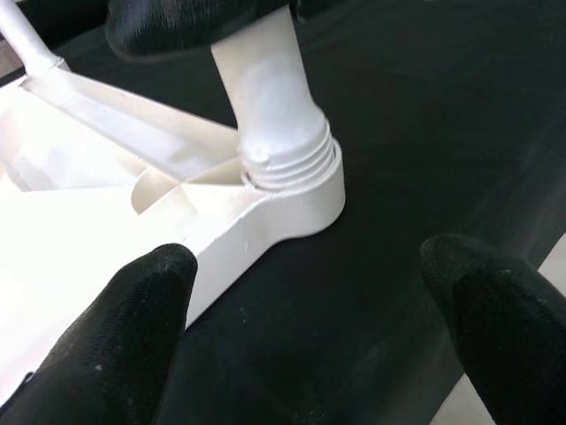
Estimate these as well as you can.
### The point at (249, 387) vs the point at (403, 134), which is nearer the lens?
1. the point at (249, 387)
2. the point at (403, 134)
1

### Q: distance between the point at (232, 329) and the point at (313, 402)?
1. 54 mm
2. 104 mm
1

### dist the point at (469, 168) to the point at (263, 224)?
1. 609 mm
2. 287 mm
3. 136 mm
3

